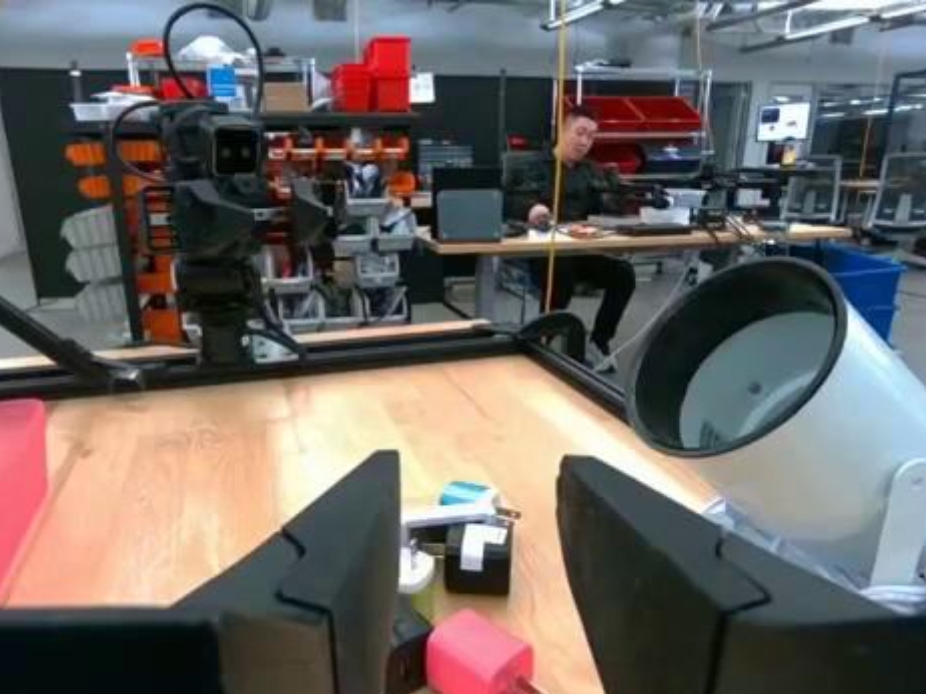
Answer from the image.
which direction should the robot hand go, and how much, to face the pink-red plug at column 480, row 658 straight on
Answer in millimetres. No need to be exact. Write numbers in words. Answer: Eighteen millimetres to the right; one hundred sixty-five millimetres down.
Quick check: fingertips to the pink-red plug at column 480, row 658, along the approach axis, how far (millimetres)? No need to be exact. Write numbers in words. Answer: One hundred twenty-five millimetres.
